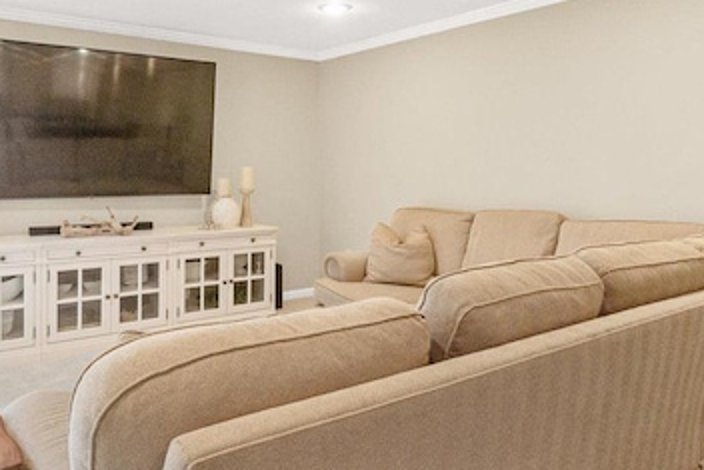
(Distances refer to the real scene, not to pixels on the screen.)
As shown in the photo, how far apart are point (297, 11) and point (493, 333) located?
3254 mm

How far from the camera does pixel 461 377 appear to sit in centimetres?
116

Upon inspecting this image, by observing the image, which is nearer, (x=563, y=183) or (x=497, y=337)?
(x=497, y=337)

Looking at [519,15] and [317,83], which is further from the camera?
[317,83]

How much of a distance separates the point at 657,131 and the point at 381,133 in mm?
2127

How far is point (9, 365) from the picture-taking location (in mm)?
3570

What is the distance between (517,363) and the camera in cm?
126

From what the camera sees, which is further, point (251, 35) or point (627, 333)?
point (251, 35)

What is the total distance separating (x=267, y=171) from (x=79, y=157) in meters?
1.61

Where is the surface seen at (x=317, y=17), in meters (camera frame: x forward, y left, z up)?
(4.18, 0.26, 1.53)

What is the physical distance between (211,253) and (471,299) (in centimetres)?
341

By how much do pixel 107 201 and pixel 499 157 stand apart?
2.86 metres

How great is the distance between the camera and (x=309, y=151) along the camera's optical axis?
548 centimetres

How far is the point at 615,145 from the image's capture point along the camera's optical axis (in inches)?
139

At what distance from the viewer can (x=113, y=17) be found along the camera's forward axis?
4109 mm

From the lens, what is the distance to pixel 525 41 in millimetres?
3926

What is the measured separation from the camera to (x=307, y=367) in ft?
3.50

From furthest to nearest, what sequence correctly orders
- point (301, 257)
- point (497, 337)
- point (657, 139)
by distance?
point (301, 257) > point (657, 139) > point (497, 337)

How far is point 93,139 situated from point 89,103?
0.85 ft

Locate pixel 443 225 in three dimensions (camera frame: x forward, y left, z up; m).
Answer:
(4.14, -0.59, 0.07)

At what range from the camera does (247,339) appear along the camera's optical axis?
1.05 metres

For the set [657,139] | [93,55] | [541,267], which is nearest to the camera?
[541,267]

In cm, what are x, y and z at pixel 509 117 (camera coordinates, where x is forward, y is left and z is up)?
(406, -101, 78)
